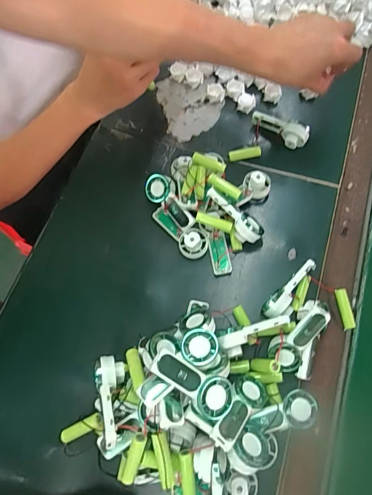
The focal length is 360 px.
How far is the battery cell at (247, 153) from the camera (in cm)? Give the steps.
Edges: (228, 156), (261, 150)
Real size ~ 5.3 cm
Size in the image = sqrt((261 - 228)**2 + (156 - 150)**2) = 34 px
Depth = focal length * real size / size in the image = 360 * 5.3 / 34 = 56.1 cm
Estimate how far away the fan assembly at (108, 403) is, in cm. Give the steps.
Edges: (108, 355), (114, 457)
Real size ~ 11.0 cm
Size in the image = sqrt((114 - 108)**2 + (457 - 355)**2) = 102 px
Depth = focal length * real size / size in the image = 360 * 11.0 / 102 = 38.8 cm
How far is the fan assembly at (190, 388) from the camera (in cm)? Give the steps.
Edges: (164, 353), (227, 412)
Real size ~ 8.5 cm
Size in the image = sqrt((227 - 164)**2 + (412 - 353)**2) = 86 px
Depth = focal length * real size / size in the image = 360 * 8.5 / 86 = 35.6 cm
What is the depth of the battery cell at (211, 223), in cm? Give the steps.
Edges: (195, 218), (231, 228)
Real size ~ 5.1 cm
Size in the image = sqrt((231 - 195)**2 + (228 - 218)**2) = 37 px
Depth = focal length * real size / size in the image = 360 * 5.1 / 37 = 49.6 cm
